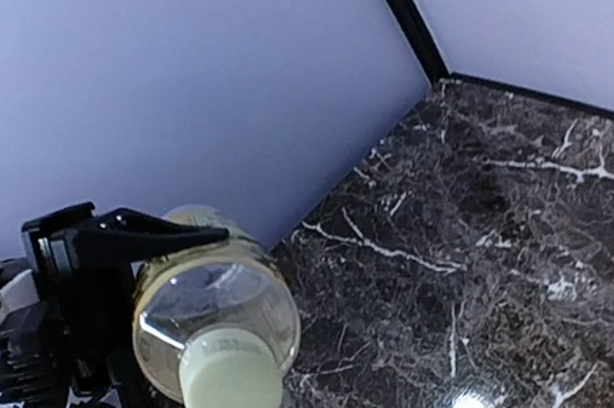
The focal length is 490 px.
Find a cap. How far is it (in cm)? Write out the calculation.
Location: (232, 375)
Endpoints: (180, 381), (282, 381)
Span in the image = 282 − 180 = 102 px
Physical span ≈ 2.9 cm
Distance = focal length × physical span / span in the image = 490 × 2.9 / 102 = 13.9 cm
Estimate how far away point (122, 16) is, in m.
0.578
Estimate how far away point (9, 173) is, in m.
0.565
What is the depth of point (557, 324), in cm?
42.7
